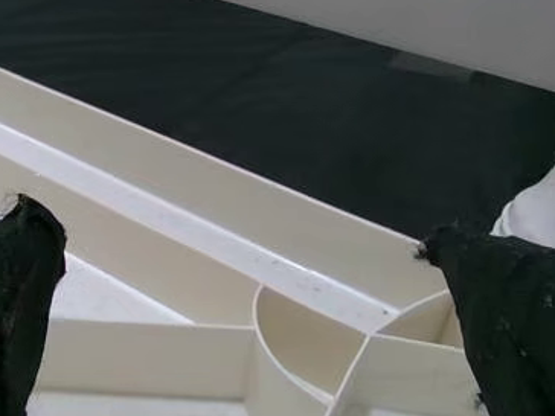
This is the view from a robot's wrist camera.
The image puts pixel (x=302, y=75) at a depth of 50 cm.
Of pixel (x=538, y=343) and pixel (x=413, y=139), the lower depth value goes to pixel (x=538, y=343).
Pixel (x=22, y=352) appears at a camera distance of 8 cm.
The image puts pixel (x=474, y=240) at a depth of 10 cm.
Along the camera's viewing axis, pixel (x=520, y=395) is 8 cm out.
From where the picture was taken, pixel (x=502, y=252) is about 9 cm away.
